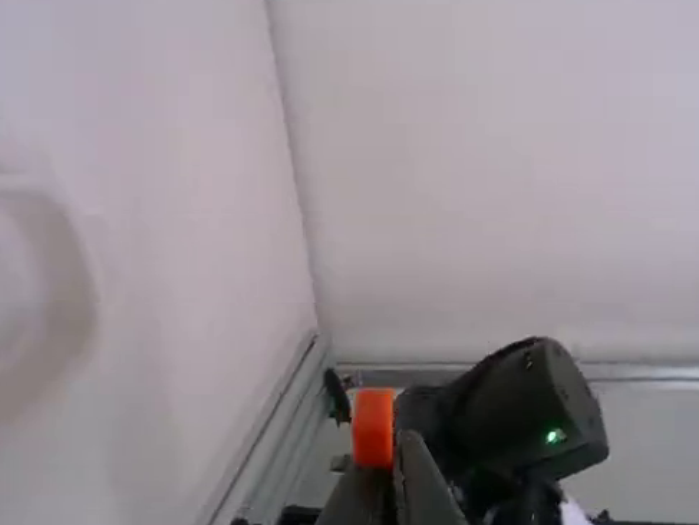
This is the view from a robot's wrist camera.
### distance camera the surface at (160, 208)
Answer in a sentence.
From where the picture was taken, the surface at (160, 208) is about 0.561m away.

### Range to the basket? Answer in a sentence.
The camera can't see the basket from here.

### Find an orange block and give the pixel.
(373, 426)

